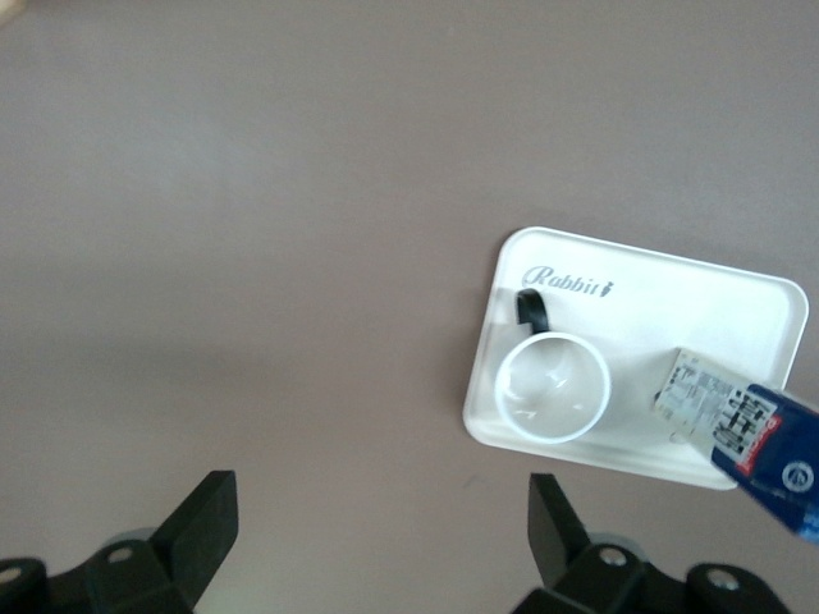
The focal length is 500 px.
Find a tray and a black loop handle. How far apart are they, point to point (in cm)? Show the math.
Tray: at (644, 303), depth ≈ 48.7 cm
Black loop handle: at (530, 301), depth ≈ 41.9 cm
Gap across the image ≈ 12.9 cm
Depth gap = 48.7 − 41.9 = 6.8 cm
Total distance = √(gap across the image² + depth gap²) = √(12.9² + 6.8²) = 14.6 cm
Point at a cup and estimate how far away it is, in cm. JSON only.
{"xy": [553, 383], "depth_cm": 49.7}
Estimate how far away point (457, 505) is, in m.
0.521
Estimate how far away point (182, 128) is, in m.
0.467
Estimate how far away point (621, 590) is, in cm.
9.6
